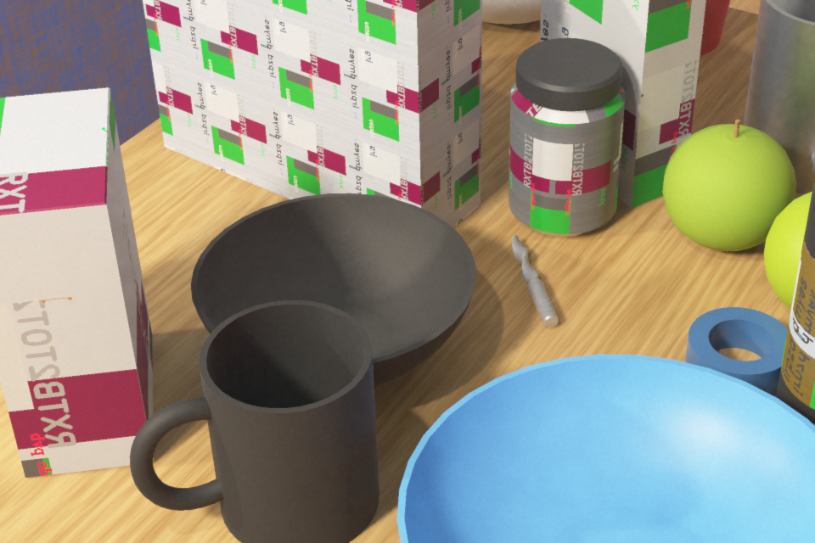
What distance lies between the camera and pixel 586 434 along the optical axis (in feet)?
2.226

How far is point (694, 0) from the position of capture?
787 mm

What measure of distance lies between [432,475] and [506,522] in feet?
0.138

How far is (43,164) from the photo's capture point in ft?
2.057

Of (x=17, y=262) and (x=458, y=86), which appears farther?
(x=458, y=86)

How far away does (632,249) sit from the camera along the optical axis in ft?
2.690

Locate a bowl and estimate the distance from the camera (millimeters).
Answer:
(345, 270), 793 millimeters

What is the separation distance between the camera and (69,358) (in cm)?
64.9

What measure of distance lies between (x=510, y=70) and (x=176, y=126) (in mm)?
232

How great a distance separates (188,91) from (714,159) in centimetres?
31.2

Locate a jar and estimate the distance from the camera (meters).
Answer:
(565, 136), 0.783 meters

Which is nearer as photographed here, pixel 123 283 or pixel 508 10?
pixel 123 283

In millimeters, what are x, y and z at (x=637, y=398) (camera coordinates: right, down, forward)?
(107, 59, 680)

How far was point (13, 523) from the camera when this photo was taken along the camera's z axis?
2.189 feet

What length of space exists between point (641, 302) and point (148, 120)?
2.319 ft

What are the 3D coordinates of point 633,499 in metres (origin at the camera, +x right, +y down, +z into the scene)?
(0.103, 0.104, 0.664)

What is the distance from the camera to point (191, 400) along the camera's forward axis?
61.6 cm

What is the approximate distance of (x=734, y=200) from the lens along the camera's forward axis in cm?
77.4

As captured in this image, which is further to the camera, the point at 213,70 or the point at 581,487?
the point at 213,70
